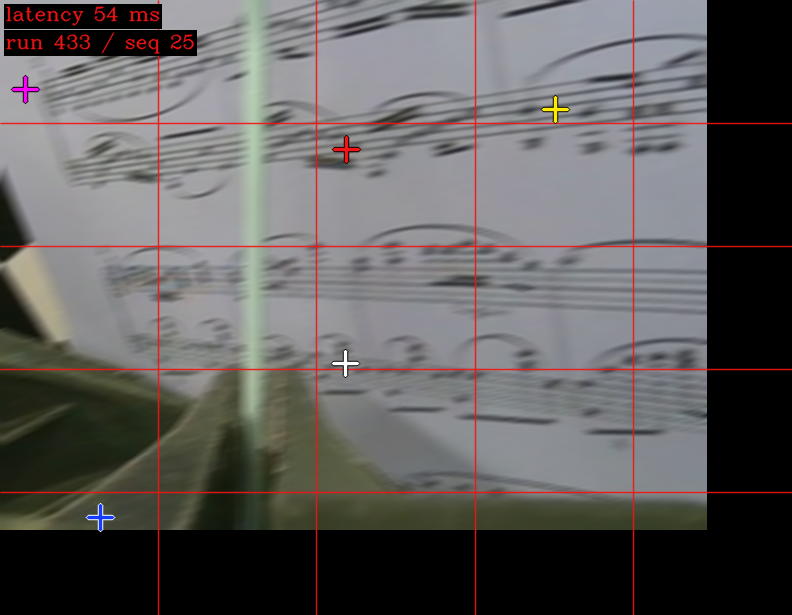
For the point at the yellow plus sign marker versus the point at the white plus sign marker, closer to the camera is the point at the yellow plus sign marker.
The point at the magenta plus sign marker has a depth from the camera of 186 millimeters.
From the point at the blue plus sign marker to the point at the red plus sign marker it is 79 millimeters.
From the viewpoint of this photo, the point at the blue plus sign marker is 76 millimeters away.
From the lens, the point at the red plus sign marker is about 138 millimeters away.
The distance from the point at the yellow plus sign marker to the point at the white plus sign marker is 70 millimeters.
